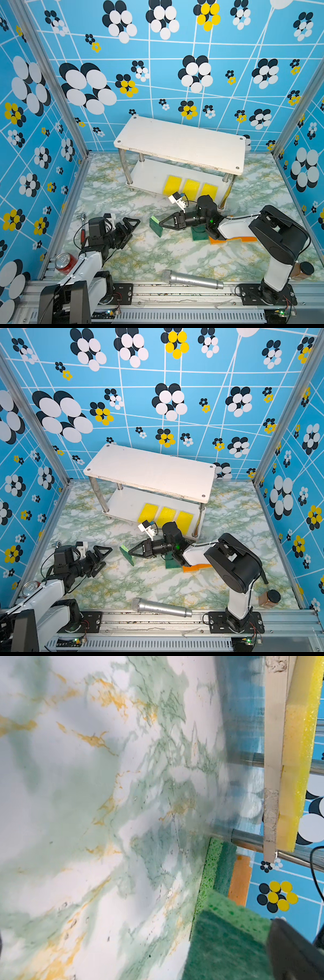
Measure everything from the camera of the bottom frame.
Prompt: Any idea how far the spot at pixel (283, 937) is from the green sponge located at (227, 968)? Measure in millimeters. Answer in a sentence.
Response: distance from the spot at pixel (283, 937) to the green sponge located at (227, 968) is roughly 85mm

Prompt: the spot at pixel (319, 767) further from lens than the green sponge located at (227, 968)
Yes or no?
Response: yes

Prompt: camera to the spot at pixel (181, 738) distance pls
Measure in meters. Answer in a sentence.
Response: The estimated depth of the spot at pixel (181, 738) from the camera is 0.214m.

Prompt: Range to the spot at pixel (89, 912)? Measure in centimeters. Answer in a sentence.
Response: Relative to the camera, the spot at pixel (89, 912) sits at a depth of 15.0cm.

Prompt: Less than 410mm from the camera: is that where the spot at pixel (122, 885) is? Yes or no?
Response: yes

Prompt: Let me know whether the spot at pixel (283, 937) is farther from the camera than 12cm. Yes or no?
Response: no

